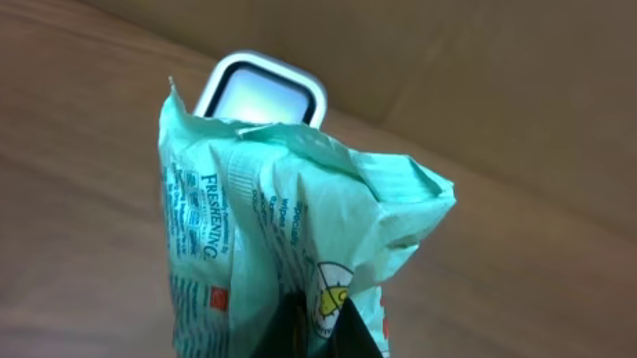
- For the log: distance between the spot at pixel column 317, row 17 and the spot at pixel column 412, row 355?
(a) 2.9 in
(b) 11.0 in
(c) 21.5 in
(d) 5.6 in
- b
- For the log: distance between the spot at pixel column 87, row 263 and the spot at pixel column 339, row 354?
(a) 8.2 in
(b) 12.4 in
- b
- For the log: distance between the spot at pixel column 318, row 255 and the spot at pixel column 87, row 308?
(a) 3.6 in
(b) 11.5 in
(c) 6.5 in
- b
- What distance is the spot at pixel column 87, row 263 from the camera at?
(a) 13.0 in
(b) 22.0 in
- a
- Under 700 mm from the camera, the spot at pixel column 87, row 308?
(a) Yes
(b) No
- a
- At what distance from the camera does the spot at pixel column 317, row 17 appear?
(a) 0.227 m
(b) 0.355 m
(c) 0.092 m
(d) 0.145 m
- b
